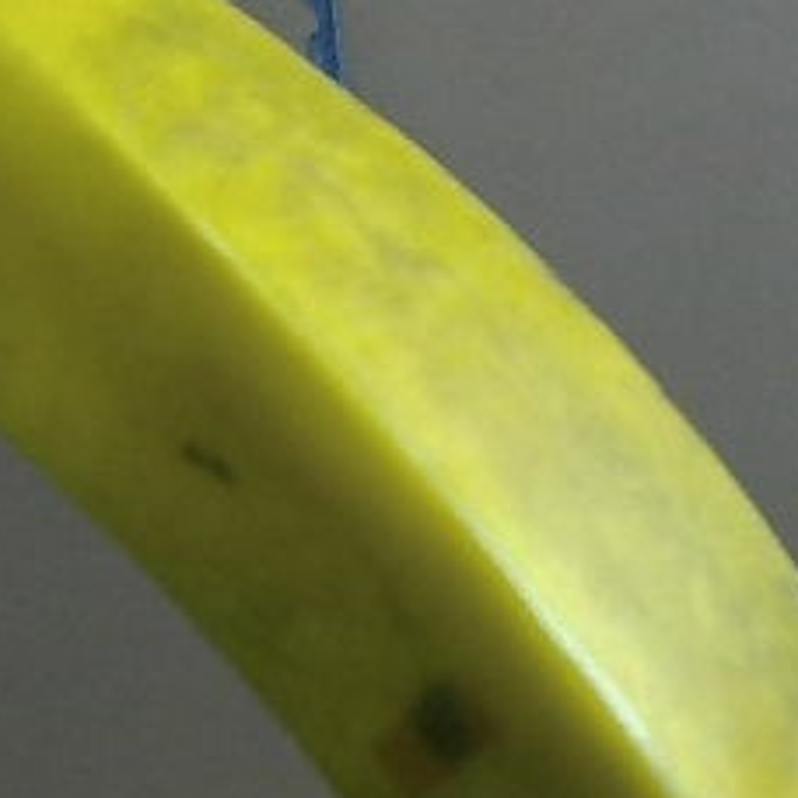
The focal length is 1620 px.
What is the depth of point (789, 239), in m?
0.371
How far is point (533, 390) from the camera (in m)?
0.110
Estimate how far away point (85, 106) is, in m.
0.102
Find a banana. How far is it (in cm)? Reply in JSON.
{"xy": [411, 488], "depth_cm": 9.9}
